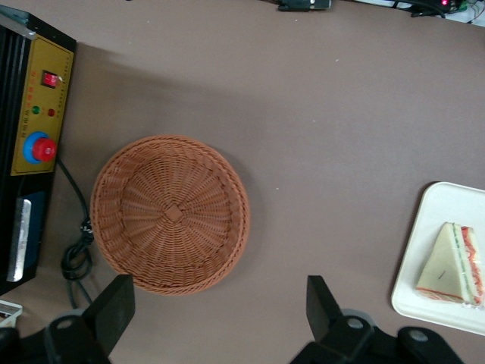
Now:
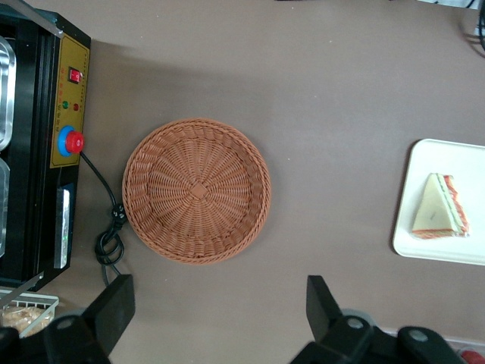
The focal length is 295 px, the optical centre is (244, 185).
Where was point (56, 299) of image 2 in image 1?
[19, 308]
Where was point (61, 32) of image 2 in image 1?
[32, 33]
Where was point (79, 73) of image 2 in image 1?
[58, 77]
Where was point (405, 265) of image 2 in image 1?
[404, 325]
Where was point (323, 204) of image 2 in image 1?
[312, 243]
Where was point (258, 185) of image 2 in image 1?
[237, 215]
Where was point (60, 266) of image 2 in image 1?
[13, 280]
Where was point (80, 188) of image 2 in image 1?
[54, 196]
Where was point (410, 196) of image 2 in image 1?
[417, 246]
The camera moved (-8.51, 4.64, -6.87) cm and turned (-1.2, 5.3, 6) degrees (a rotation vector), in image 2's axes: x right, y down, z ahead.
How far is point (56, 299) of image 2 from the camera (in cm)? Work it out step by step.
Match in image 1: (19, 308)
Lens distortion: small
With the camera's turn undone = (19, 308) rotated by (1.2, -5.3, -6) degrees = (-10, 336)
Parallax in x = -10 - 56 = -66 px
Pixels from centre = -10 - 244 = -254 px
Depth = (focal length · move right - pixels from centre · move ahead) / parallax = (295 · (-8.51) - (-254) · (-6.87)) / (-66) = (-2510.45 - 1744.98) / (-66) = -4255.43 / (-66) = 64.5 cm
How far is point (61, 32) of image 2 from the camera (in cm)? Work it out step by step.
Match in image 1: (32, 33)
Lens distortion: small
With the camera's turn undone = (32, 33) rotated by (1.2, -5.3, -6) degrees = (-32, 39)
Parallax in x = -32 - 61 = -93 px
Pixels from centre = -32 - 244 = -276 px
Depth = (focal length · move right - pixels from centre · move ahead) / parallax = (295 · (-8.51) - (-276) · (-6.87)) / (-93) = (-2510.45 - 1896.12) / (-93) = -4406.57 / (-93) = 47.4 cm
